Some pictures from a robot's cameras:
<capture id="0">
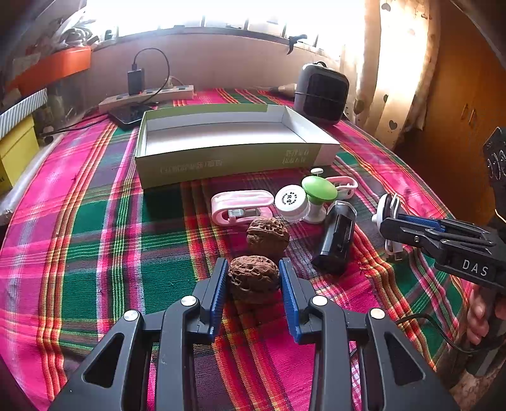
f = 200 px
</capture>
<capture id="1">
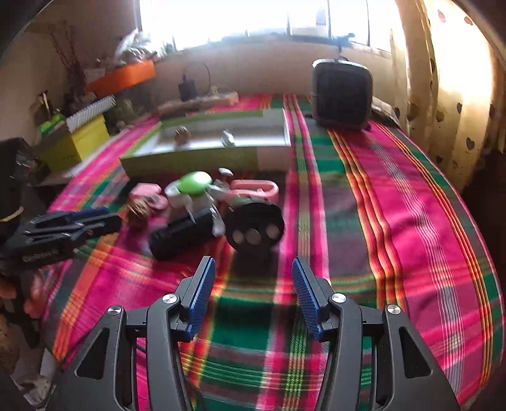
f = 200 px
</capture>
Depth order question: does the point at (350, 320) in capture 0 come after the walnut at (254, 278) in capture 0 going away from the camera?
no
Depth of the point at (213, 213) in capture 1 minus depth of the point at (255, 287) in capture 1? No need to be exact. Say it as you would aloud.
three centimetres
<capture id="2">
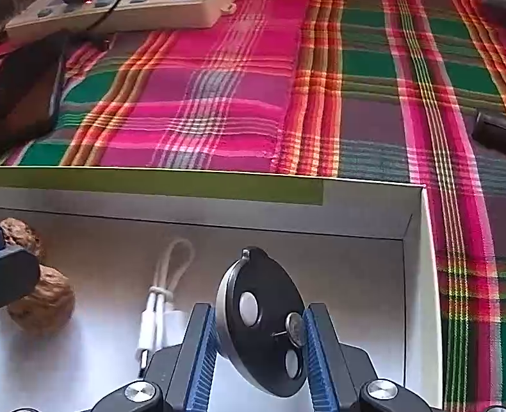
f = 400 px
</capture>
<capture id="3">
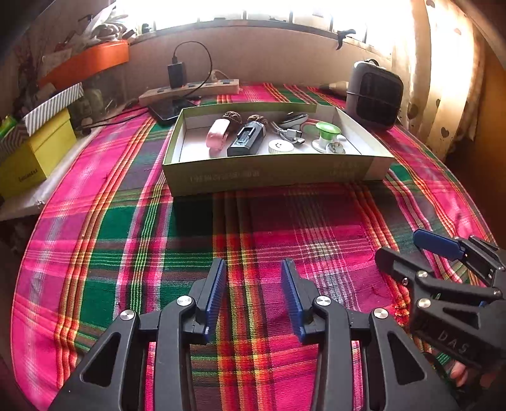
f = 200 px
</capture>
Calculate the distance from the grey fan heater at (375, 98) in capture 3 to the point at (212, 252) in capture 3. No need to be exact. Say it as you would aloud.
thirty-eight centimetres
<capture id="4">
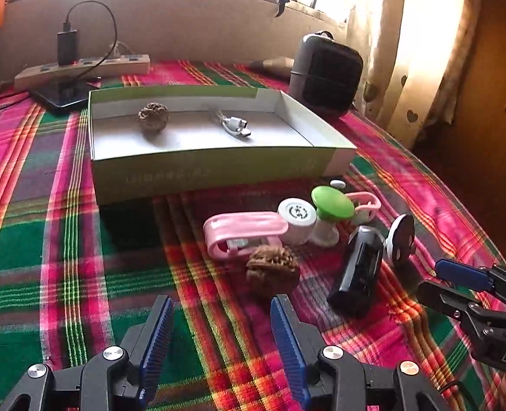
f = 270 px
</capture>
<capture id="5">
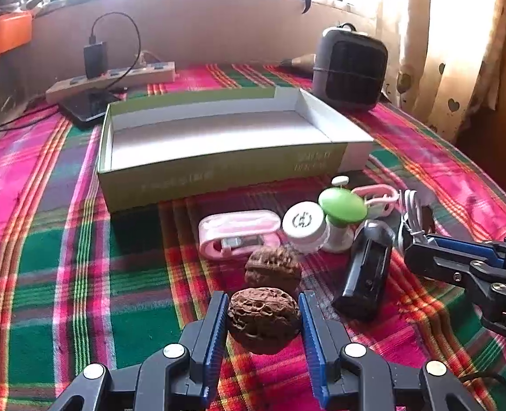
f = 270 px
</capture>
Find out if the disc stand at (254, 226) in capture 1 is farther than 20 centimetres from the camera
no
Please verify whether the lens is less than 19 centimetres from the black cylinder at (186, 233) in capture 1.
yes
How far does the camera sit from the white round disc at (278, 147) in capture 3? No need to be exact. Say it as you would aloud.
twenty-one centimetres
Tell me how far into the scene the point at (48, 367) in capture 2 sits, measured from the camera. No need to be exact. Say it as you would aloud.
fourteen centimetres
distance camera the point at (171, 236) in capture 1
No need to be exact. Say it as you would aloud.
fifteen centimetres
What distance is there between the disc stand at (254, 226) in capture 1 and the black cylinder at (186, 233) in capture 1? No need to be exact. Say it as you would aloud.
six centimetres
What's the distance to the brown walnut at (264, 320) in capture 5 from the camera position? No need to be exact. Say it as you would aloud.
ten centimetres
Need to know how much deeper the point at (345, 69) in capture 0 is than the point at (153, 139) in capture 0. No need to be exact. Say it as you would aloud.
twenty-four centimetres
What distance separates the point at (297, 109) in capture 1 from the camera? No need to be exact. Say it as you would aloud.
forty-two centimetres
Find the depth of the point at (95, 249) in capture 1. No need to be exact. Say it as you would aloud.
seventeen centimetres
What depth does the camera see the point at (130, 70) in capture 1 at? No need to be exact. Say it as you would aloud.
forty-one centimetres
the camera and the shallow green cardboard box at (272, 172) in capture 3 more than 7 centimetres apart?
yes
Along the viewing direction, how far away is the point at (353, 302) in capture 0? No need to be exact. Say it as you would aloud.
twelve centimetres
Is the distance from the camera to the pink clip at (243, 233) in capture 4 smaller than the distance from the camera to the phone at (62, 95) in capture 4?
yes
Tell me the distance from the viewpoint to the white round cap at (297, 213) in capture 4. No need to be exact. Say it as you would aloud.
seventeen centimetres
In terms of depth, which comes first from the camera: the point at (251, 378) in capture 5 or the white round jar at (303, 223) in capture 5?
the point at (251, 378) in capture 5
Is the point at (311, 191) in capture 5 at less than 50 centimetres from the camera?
yes
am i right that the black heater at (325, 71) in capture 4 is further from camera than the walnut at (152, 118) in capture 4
yes
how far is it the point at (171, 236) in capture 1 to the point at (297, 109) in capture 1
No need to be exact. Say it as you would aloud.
forty-two centimetres
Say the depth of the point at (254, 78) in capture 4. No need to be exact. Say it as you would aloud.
fifty-three centimetres
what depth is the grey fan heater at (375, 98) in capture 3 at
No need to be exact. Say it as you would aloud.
twenty-six centimetres
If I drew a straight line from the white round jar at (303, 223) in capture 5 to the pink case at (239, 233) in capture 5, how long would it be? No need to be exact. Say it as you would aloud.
four centimetres
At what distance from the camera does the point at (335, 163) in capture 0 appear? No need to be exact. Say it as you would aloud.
twenty-six centimetres
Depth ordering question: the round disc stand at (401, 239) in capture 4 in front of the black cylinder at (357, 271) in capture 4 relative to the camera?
no
